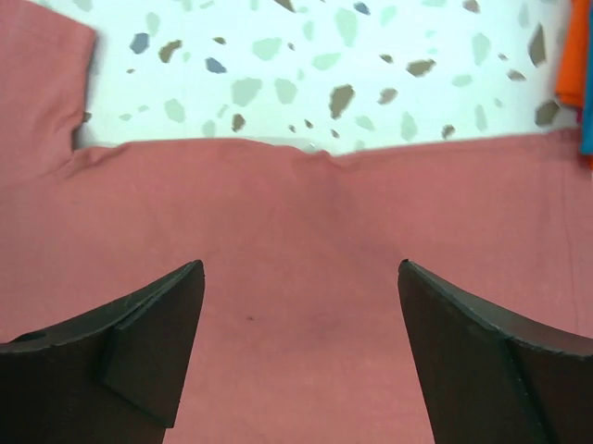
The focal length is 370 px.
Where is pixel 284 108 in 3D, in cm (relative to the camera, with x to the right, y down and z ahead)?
(-1.3, -8.3, 25.4)

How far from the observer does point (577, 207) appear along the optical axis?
24.9 cm

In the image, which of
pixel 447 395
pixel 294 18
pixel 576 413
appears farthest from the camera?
pixel 294 18

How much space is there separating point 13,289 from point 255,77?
24.2 cm

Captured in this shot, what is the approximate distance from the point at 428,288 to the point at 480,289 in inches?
6.56

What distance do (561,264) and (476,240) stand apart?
0.204 ft

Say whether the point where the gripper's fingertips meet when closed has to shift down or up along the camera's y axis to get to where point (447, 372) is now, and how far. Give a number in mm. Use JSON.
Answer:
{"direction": "down", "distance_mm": 22}

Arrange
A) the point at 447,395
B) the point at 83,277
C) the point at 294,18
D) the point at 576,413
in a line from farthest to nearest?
the point at 83,277 > the point at 294,18 > the point at 447,395 > the point at 576,413

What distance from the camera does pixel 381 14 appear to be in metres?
0.25

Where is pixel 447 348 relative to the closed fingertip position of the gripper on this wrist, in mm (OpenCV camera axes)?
(41, 16, -49)

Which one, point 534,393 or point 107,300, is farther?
point 107,300

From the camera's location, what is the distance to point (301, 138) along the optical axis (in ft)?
0.84

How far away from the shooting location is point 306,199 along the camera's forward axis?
25.8 centimetres

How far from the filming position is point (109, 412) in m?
0.08

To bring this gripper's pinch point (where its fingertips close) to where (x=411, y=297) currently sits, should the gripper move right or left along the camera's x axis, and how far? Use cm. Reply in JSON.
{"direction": "right", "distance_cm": 4.1}

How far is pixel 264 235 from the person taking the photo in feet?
0.86

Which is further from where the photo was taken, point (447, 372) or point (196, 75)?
point (196, 75)

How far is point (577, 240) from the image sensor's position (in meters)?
0.25

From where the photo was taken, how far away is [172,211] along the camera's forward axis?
0.26m

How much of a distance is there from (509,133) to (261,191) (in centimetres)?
17.5

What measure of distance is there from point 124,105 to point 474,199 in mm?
257

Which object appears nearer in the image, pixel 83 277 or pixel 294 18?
pixel 294 18

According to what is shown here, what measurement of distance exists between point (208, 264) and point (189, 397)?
100 millimetres

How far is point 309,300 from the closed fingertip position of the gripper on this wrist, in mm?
119

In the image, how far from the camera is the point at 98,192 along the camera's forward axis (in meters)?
0.27

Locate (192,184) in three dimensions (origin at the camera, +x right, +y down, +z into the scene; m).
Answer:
(-0.080, -0.031, 0.261)

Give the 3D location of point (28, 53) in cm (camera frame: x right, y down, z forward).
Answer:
(-19.8, -12.6, 25.9)
